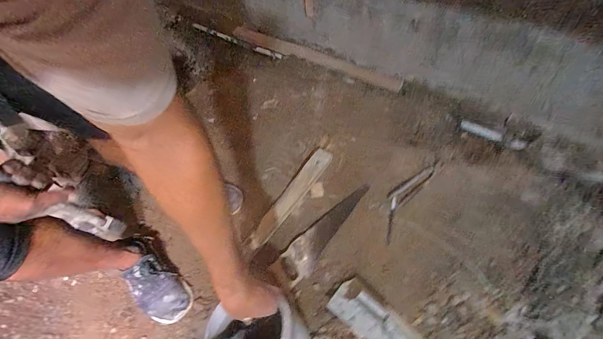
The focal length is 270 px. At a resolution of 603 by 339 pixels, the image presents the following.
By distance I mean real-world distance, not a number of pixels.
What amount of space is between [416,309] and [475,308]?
0.151m

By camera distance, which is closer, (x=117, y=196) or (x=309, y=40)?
(x=117, y=196)

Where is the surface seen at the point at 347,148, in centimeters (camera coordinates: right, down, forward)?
(16.3, -7.6, 96.8)

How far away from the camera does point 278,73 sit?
126.4 centimetres

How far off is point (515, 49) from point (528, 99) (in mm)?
222

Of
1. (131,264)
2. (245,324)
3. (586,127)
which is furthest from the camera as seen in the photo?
(586,127)

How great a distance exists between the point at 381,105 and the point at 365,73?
16.4 cm

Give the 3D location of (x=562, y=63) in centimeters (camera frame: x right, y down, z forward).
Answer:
(91.9, -37.4, 95.7)

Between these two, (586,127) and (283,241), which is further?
(586,127)

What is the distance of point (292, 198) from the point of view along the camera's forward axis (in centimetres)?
89.3

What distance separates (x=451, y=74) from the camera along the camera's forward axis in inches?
46.72

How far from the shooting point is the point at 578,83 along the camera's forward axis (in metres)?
0.957

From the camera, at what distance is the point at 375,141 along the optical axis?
0.973 m

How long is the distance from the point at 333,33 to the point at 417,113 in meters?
0.520

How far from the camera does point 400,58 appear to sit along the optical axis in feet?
3.906

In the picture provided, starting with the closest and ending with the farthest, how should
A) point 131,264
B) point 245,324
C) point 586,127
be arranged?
point 245,324 < point 131,264 < point 586,127

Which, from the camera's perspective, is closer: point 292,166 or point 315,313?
point 315,313

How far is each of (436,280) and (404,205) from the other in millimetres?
228

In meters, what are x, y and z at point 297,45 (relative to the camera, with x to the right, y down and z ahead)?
(-0.020, -0.595, 1.306)

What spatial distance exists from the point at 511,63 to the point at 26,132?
1.844 meters

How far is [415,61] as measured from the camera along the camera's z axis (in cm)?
118.3

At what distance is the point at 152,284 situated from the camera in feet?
2.386

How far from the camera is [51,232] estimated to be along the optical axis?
540 mm
